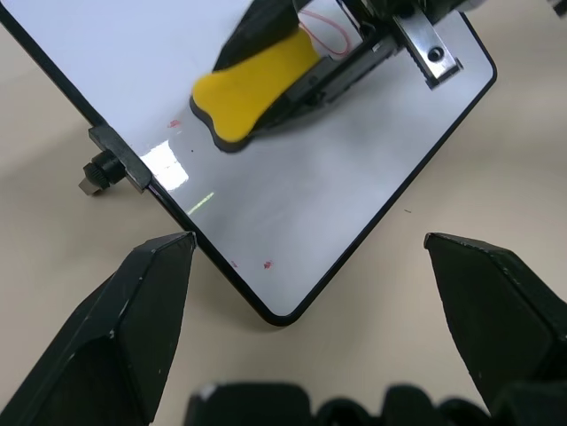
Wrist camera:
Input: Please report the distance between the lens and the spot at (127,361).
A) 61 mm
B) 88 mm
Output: A
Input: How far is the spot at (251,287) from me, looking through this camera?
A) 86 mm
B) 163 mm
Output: B
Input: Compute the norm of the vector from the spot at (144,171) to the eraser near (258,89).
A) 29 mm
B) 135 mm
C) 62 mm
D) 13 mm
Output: C
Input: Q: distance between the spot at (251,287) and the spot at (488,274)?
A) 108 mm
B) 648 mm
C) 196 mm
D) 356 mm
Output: A
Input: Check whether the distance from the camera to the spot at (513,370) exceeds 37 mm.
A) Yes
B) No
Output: A
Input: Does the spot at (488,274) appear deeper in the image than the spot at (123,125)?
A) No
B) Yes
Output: A
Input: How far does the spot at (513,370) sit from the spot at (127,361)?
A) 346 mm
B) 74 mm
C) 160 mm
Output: B
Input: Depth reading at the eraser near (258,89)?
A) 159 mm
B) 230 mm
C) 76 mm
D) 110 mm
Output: A
